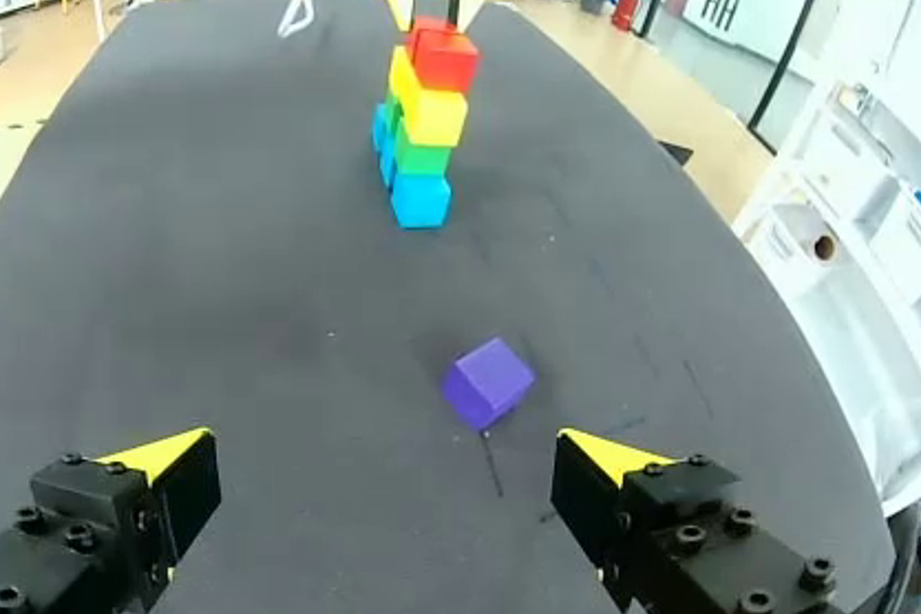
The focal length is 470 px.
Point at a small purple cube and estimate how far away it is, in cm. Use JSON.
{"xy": [489, 378], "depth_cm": 21.1}
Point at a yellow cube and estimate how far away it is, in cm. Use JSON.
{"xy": [436, 113], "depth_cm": 26.7}
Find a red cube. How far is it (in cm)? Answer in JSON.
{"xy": [445, 56], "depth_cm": 25.4}
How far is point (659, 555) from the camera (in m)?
0.053
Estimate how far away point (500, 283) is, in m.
0.292
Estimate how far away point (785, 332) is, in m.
0.299
